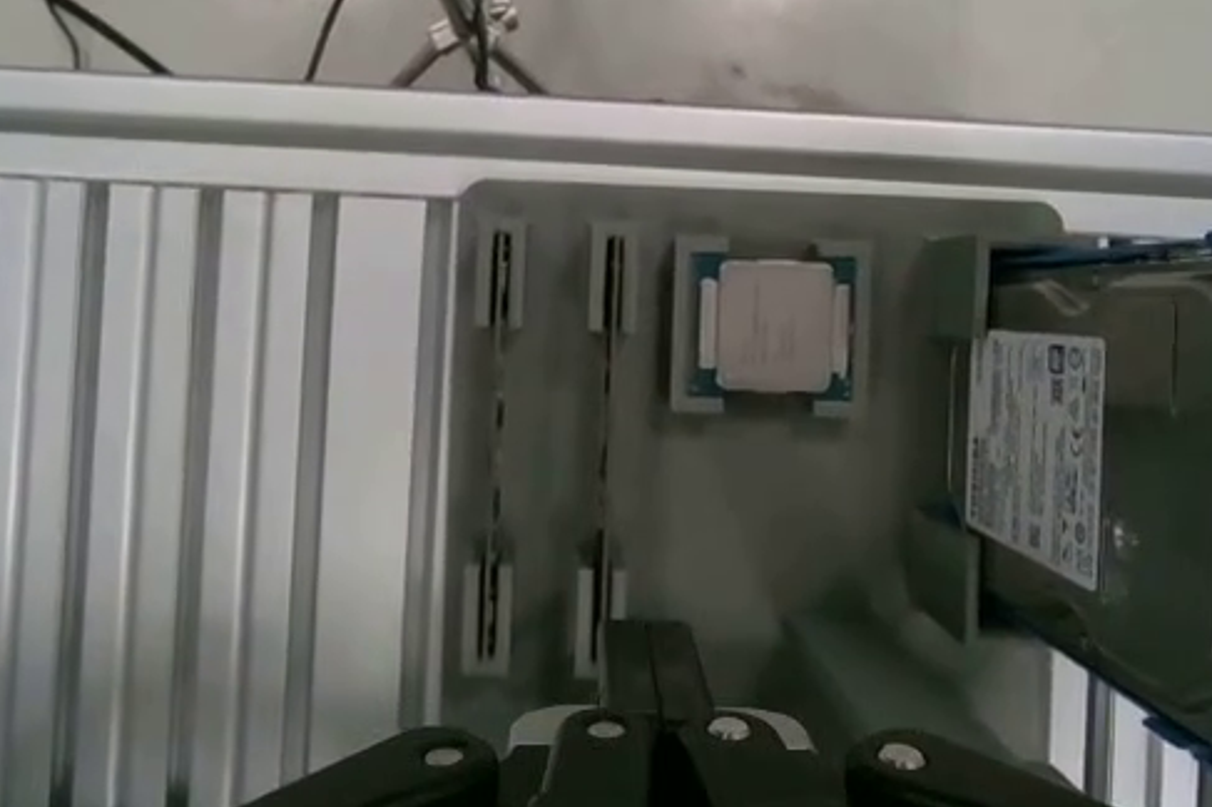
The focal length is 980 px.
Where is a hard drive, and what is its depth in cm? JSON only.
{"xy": [1168, 526], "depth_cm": 20.9}
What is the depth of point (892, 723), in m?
0.25
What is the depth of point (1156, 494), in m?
0.21
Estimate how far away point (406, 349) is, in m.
0.34
